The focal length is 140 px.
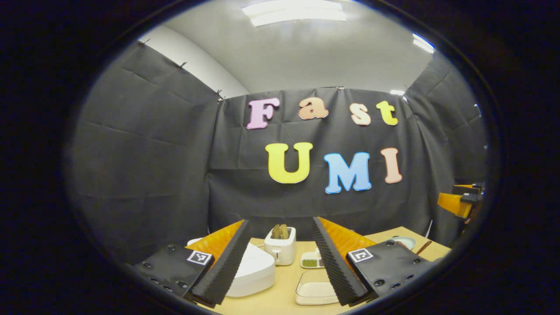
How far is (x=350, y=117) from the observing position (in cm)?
84.8

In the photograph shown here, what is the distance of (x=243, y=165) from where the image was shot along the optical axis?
92.0 centimetres

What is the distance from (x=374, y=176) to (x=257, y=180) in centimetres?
76.8

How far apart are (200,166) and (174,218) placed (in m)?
0.486

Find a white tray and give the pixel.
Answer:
(313, 292)

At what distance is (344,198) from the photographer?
0.760 metres

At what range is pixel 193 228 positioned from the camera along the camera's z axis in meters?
0.734

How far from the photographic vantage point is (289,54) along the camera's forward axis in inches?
67.62

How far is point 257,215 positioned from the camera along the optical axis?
83.5cm

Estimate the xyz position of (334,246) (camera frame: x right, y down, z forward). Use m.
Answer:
(0.041, 0.075, 0.081)

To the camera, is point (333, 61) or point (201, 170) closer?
point (201, 170)

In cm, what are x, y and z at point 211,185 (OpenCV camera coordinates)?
(-51.5, 22.6, 94.5)

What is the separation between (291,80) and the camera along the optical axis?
2.377 m

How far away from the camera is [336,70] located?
1.861 metres

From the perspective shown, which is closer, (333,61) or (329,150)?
(329,150)

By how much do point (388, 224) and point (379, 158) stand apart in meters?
0.510

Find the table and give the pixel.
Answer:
(280, 297)

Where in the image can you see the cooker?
[254, 271]

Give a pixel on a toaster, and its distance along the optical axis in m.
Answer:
(280, 247), 0.427 m

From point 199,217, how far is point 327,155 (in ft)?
3.359

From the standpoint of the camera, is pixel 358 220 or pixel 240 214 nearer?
pixel 358 220
